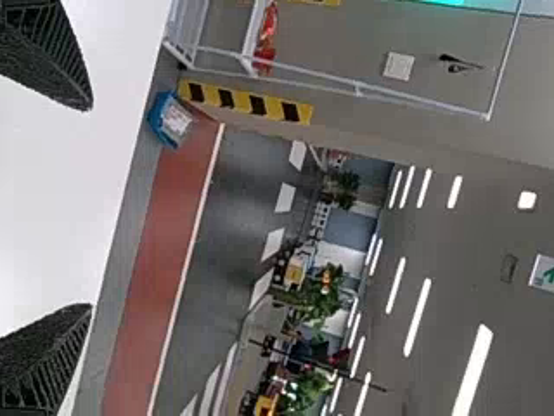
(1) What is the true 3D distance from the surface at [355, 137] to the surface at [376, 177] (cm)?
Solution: 1008
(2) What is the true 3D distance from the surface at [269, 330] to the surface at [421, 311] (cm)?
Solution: 351
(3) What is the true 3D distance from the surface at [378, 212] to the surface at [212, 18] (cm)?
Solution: 1040
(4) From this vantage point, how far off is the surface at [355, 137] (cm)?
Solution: 212
